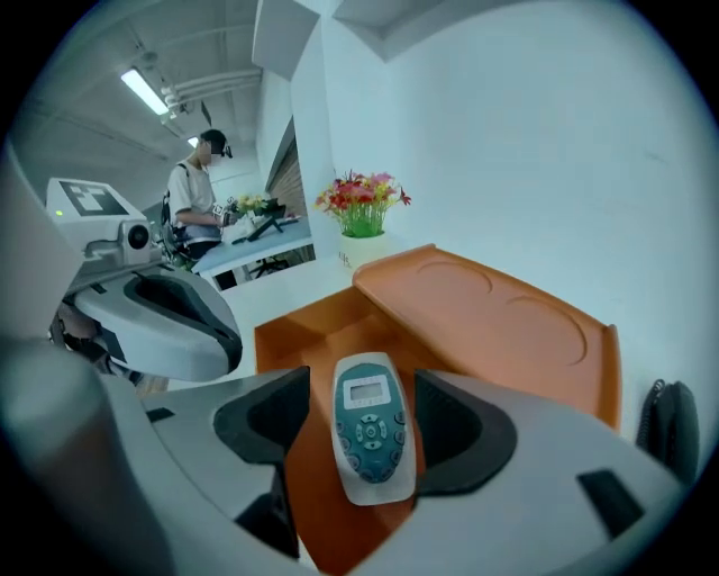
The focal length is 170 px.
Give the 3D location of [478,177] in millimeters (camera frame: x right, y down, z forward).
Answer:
(239, -225, 272)

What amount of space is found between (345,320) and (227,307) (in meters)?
0.134

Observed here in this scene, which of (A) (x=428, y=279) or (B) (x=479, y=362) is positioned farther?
(A) (x=428, y=279)

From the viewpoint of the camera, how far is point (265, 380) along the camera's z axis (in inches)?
2.41

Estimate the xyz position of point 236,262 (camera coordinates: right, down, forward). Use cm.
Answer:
(-57.9, -11.1, 67.6)

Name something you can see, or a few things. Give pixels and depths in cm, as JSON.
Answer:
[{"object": "open orange box", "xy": [319, 332], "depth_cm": 19.2}, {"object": "white oval remote control", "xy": [367, 440], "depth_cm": 8.9}]

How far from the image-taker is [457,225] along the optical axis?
357 millimetres

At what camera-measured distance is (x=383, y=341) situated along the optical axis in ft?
0.617

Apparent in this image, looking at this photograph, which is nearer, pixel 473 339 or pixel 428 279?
pixel 473 339

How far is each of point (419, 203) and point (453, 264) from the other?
0.311 m

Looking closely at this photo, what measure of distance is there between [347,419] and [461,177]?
45.1cm

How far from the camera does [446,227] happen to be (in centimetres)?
38.6

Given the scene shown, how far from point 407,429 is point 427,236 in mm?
452

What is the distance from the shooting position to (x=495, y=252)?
0.300 meters

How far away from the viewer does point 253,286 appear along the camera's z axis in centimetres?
34.7

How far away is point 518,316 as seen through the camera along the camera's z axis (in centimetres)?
11.5

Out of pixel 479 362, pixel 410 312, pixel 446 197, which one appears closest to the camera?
pixel 479 362

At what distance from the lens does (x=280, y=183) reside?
2175 mm
